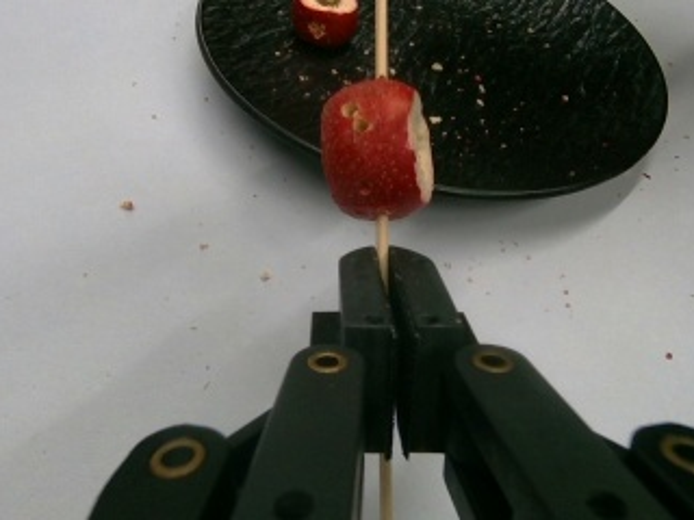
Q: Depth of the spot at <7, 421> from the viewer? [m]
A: The depth is 0.120 m.
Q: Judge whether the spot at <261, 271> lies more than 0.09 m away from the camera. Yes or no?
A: yes
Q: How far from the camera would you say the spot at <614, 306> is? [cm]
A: About 16.4 cm.
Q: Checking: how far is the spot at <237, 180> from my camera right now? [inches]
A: 6.9 in from the camera.
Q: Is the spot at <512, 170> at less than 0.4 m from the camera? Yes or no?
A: yes
